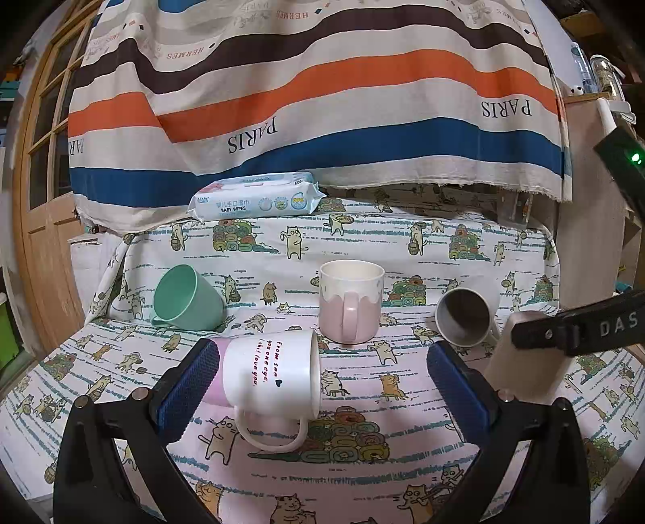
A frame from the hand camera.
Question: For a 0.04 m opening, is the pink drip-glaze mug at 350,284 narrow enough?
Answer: no

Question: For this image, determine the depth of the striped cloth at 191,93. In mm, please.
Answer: 303 mm

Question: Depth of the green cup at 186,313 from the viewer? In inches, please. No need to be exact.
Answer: 12 in

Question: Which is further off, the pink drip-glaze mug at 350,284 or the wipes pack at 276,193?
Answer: the wipes pack

